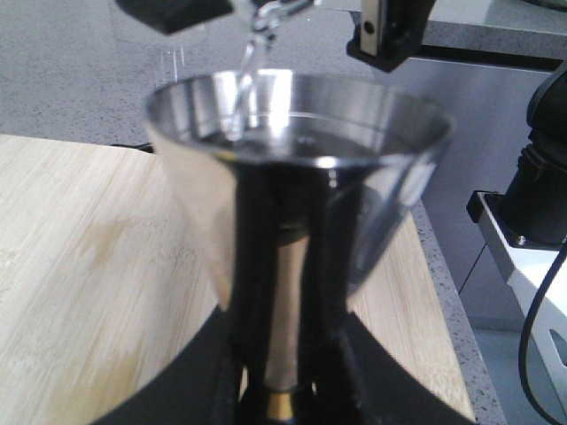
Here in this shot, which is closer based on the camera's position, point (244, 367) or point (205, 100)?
point (244, 367)

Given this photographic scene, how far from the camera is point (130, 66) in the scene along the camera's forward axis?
1.426ft

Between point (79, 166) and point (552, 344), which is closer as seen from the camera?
point (79, 166)

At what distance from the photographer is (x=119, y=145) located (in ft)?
1.051

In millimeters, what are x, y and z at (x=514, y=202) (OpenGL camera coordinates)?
(221, -7, -424)

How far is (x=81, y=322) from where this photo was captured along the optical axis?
0.186 metres

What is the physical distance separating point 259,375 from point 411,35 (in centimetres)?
11.1

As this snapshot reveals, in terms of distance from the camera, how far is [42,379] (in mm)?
165

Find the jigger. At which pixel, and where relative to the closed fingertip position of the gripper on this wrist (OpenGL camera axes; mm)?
(298, 178), offset (2, 35, 56)

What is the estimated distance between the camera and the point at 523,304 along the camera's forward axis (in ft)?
1.286

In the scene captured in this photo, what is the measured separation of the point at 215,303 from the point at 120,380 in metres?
0.049

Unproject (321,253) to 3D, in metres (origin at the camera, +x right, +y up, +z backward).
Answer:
(0.006, -0.009, -0.067)

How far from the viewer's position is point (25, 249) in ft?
0.702

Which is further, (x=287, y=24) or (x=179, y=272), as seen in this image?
(x=287, y=24)

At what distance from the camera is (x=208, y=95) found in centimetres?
11.7

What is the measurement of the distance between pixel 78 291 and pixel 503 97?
76.5 cm

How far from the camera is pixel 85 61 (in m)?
0.432
